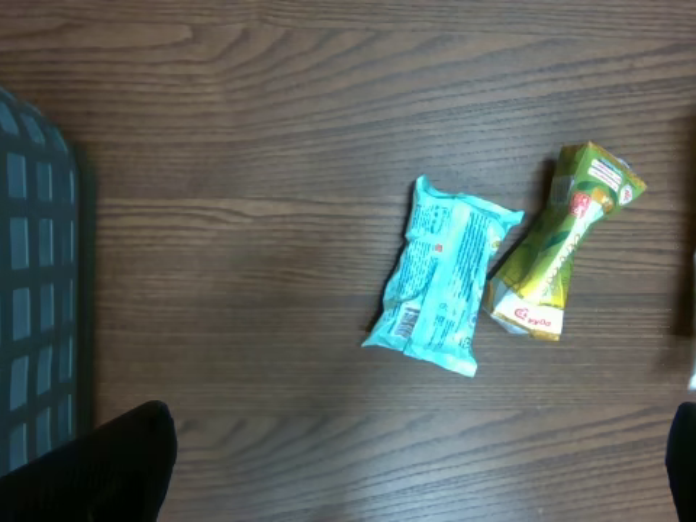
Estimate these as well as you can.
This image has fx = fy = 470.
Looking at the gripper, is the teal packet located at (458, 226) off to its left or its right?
right
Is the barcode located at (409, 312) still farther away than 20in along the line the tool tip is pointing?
no
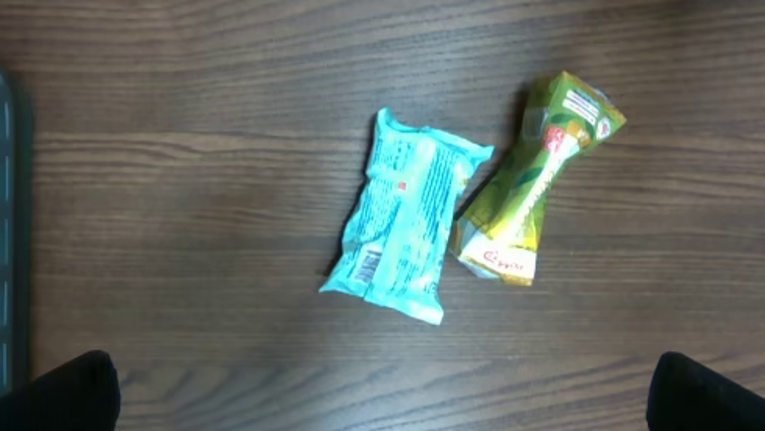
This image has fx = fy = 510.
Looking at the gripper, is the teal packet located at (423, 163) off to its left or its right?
right
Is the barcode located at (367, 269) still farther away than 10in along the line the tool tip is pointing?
no
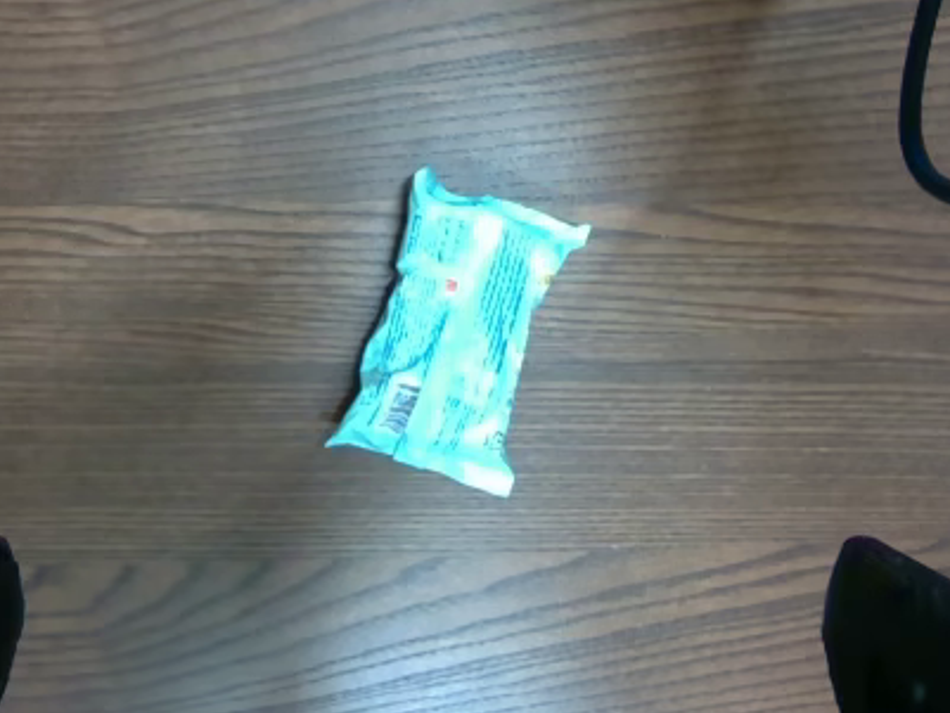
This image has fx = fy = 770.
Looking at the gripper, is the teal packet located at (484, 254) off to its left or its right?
right
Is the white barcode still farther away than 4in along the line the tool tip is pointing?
yes
